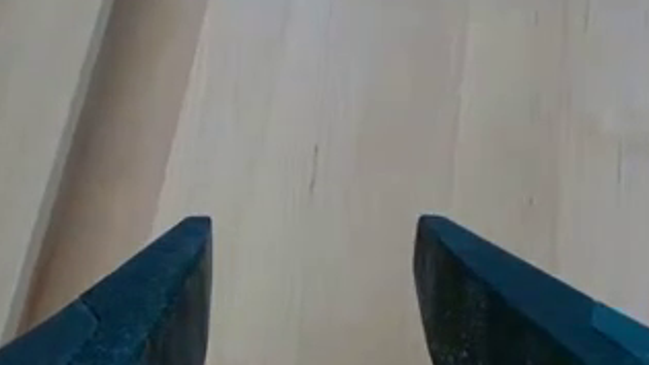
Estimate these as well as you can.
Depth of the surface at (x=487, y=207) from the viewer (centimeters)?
Estimated at 32.3 cm.
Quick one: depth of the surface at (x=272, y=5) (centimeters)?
Close to 35.6 cm.
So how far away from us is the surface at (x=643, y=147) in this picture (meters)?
The camera is 0.328 m from the surface at (x=643, y=147).
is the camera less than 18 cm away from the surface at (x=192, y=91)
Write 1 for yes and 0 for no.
0
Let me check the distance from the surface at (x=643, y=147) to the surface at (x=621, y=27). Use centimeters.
It's about 6.3 cm.
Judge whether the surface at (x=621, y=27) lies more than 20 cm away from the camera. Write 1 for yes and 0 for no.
1
